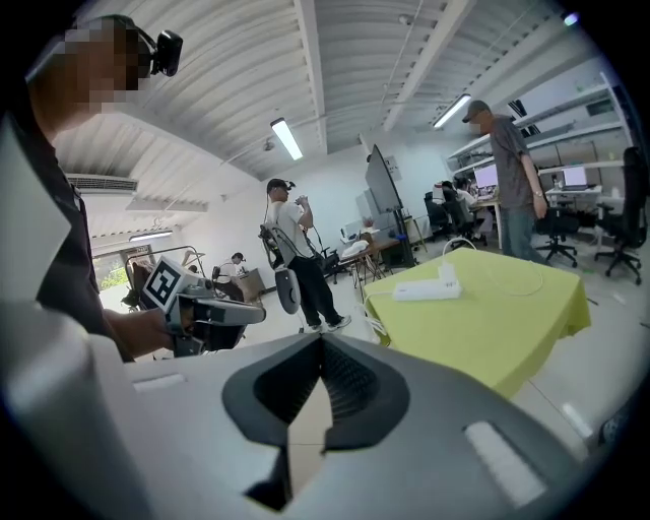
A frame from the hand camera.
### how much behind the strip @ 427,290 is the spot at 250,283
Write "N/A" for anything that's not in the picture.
Depth difference is 10.5 ft.

